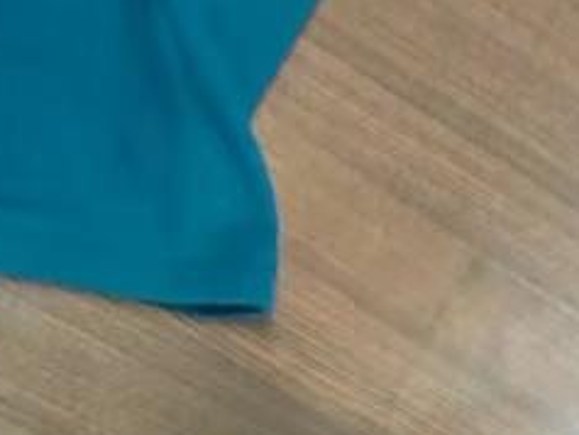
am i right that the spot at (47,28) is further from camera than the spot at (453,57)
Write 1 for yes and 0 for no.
0
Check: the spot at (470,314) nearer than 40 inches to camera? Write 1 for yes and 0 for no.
1
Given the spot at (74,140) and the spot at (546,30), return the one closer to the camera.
The spot at (74,140)
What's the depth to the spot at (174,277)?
12.5 inches
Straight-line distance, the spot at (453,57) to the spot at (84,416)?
9.3 inches
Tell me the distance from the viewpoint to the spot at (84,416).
12.6 inches
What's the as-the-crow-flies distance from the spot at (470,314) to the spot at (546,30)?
5.8 inches
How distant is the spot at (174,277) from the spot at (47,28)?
4.4 inches
